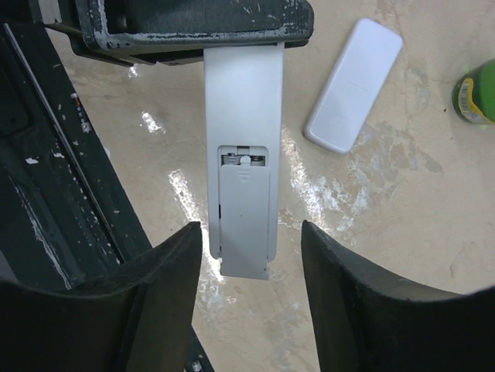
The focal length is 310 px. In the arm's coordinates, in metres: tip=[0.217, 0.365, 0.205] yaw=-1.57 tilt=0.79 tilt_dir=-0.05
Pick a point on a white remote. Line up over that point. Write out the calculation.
White remote: at (372, 49)
Spot straight below the gripper: (250, 226)
Gap right in the picture ≈ 0.131 m
Gap up in the picture ≈ 0.146 m
Picture right, in the arm's axes = (cos(yaw), sin(yaw)) = (cos(-1.57), sin(-1.57)) = (0.001, -1.000)
Picture up, in the arm's axes = (-sin(yaw), cos(yaw)) = (1.000, 0.001)
Move = gap right × picture right + gap up × picture up = 0.131 × (0.001, -1.000) + 0.146 × (1.000, 0.001) = (0.146, -0.131) m
Goal = tip + move = (0.217, 0.365) + (0.146, -0.131) = (0.363, 0.234) m
Length of the move = √(0.146² + (-0.131)²) = 0.196 m
Already lined up (within 0.02 m)? 0.196 ≥ 0.02, so no
